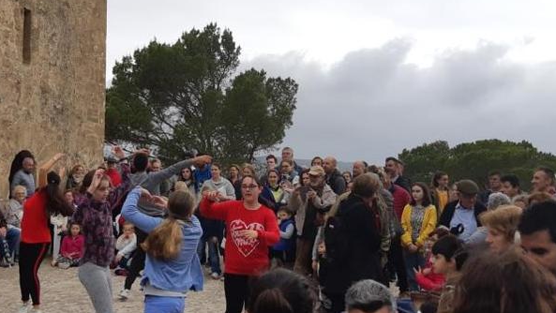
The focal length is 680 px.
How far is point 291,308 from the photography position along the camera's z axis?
93.3 inches

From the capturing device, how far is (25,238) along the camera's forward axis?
6433 mm

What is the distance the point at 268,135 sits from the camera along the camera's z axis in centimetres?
2975

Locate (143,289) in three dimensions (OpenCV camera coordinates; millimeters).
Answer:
(-890, 879, 4504)

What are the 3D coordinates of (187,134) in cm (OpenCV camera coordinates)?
(-387, -93, 2873)

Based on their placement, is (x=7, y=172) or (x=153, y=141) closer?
(x=7, y=172)

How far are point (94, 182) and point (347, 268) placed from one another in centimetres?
219

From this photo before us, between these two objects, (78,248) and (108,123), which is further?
(108,123)

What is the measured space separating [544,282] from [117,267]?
876 cm

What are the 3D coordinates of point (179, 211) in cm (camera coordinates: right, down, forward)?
(-65, 36, 450)

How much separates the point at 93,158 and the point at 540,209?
13387 millimetres

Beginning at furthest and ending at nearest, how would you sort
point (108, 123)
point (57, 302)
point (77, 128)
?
point (108, 123), point (77, 128), point (57, 302)

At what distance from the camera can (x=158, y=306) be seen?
4386mm

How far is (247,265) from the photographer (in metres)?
5.45

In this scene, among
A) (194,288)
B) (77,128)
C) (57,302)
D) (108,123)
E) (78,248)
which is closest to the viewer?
(194,288)

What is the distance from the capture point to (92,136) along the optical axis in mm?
15037

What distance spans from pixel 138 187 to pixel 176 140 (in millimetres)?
23824

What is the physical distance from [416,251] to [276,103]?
2410cm

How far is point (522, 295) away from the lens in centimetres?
193

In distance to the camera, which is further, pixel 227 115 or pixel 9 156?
pixel 227 115

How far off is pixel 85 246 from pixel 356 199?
7.13ft

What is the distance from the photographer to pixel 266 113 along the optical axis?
97.3 ft

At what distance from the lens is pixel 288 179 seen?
10.4 m
